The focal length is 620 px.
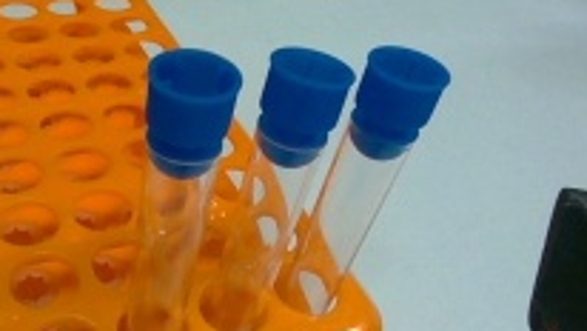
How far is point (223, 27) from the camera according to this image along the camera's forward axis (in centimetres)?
39.3

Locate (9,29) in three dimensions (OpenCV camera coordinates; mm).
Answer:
(-120, -58, 248)

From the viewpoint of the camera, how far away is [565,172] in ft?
1.12

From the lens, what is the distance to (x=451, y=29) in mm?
453

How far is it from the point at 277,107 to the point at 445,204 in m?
0.20

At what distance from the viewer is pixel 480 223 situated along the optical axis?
0.29 metres

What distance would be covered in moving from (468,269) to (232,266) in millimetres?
145

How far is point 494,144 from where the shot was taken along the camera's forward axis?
34.8cm

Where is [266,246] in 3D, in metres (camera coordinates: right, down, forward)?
(-0.007, 0.019, 0.145)

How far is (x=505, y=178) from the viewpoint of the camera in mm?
327

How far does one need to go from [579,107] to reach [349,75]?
0.32 m

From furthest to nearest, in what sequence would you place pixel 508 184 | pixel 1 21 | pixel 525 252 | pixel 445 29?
1. pixel 445 29
2. pixel 508 184
3. pixel 525 252
4. pixel 1 21

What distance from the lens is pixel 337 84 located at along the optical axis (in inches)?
4.65

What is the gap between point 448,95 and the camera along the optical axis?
0.38m

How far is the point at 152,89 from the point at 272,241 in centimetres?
5.4

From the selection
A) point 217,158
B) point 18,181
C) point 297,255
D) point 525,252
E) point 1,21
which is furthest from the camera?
point 525,252

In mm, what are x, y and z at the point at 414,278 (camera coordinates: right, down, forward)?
(46, 45, 257)

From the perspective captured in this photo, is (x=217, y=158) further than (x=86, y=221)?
No

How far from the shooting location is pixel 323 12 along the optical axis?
0.44 metres

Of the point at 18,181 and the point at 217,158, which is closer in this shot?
the point at 217,158

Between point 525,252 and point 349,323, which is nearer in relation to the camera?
point 349,323

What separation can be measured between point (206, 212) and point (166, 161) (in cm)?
1.8

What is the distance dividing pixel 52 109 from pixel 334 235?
0.386ft
